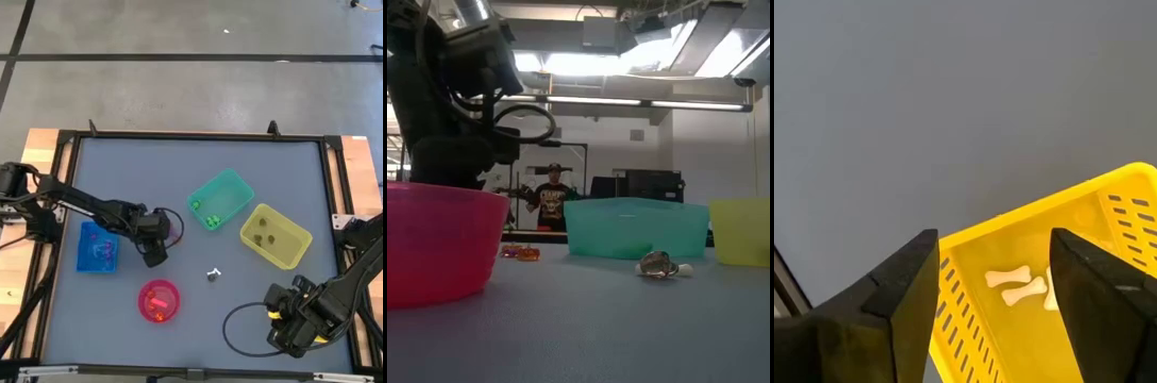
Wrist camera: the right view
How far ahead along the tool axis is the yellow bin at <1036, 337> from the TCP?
Around 2.7 inches to go.
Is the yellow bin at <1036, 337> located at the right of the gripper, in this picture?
Yep.
